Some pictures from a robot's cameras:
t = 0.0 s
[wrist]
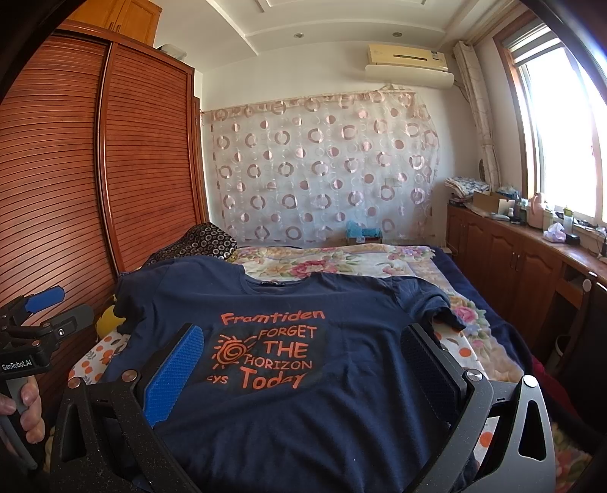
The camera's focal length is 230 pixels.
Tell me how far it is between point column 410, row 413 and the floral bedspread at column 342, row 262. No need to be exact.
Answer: 113cm
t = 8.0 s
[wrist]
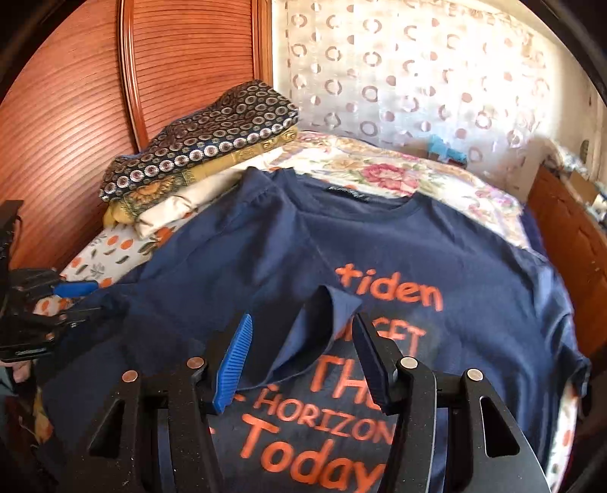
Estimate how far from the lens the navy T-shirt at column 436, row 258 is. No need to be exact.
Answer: 17cm
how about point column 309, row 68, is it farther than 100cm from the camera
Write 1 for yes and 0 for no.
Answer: 1
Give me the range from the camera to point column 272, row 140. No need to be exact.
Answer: 30cm
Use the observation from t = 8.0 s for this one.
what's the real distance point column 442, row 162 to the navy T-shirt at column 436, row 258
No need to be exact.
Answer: 160cm
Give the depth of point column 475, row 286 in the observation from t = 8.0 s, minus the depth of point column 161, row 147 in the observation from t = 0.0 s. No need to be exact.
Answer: -82cm
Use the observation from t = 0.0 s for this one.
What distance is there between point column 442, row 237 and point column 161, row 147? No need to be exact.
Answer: 236cm
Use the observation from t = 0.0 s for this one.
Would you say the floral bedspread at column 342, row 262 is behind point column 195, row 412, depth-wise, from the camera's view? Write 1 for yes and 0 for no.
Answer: 1
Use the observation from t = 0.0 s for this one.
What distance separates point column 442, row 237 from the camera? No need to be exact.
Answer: 199cm
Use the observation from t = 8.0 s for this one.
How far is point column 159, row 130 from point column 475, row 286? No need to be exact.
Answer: 93cm
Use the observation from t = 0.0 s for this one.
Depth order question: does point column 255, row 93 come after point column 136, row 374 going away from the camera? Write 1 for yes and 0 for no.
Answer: 1
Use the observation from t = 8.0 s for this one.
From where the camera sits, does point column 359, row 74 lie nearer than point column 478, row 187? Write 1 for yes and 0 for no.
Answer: 0
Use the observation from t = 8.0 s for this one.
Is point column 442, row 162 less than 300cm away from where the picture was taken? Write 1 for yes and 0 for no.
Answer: 1
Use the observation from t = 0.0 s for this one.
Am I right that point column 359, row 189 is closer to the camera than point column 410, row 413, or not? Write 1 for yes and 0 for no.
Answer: 0
